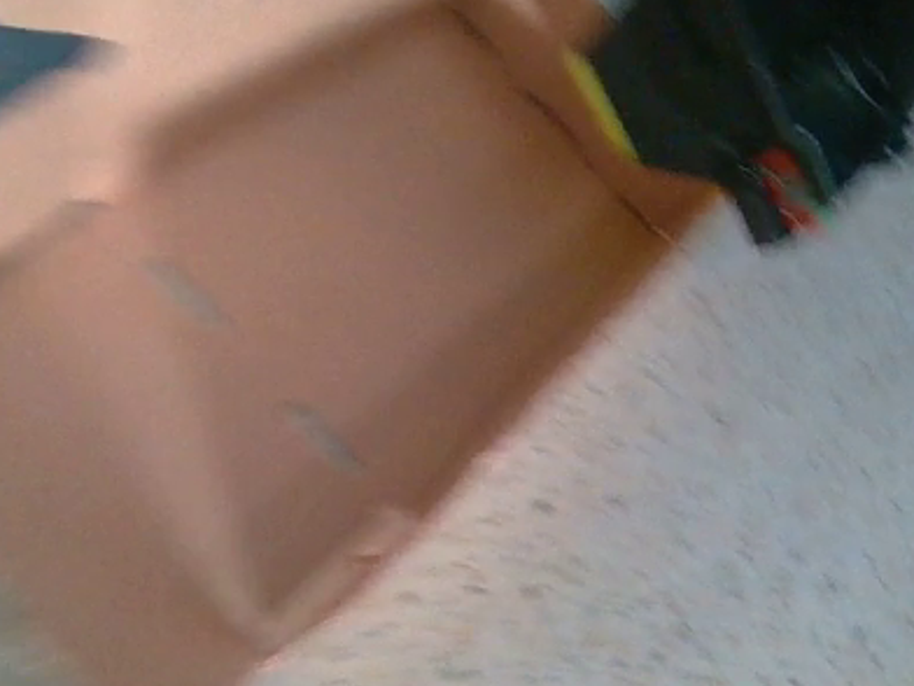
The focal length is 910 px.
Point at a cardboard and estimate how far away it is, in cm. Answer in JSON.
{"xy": [190, 414], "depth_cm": 19.3}
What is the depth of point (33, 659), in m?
0.160
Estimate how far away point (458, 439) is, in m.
0.224
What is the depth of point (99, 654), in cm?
16.5
